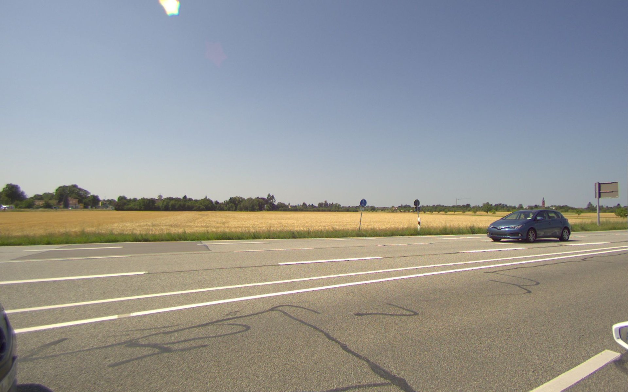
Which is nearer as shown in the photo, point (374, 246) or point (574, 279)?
point (574, 279)

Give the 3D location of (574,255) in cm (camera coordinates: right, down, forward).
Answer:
(779, 166, 971)

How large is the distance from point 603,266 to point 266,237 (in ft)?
42.4

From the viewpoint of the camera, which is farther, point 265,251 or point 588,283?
point 265,251

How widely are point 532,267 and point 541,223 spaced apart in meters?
7.83

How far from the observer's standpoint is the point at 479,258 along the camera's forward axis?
8797 mm

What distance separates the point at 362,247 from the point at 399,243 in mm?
2105

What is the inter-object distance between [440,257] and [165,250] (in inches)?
335

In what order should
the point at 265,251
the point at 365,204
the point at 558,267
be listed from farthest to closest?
the point at 365,204 → the point at 265,251 → the point at 558,267

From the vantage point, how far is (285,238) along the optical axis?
15606 mm

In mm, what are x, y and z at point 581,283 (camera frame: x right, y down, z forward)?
(5047, 1565, 6130)

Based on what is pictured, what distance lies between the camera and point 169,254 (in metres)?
9.39

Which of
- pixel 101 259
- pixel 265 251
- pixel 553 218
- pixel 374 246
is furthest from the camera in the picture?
pixel 553 218

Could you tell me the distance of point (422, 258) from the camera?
871cm

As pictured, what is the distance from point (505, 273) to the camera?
6.99 m

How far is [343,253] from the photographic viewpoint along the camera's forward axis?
974cm

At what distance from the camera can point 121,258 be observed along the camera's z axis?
8657mm

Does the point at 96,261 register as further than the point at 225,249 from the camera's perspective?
No

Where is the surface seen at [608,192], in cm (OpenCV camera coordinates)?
(3495, -64, 3857)

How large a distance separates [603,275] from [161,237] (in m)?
16.3

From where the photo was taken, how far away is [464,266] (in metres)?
7.63

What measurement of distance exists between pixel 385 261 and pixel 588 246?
8.88 m

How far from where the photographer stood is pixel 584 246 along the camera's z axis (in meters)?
11.6
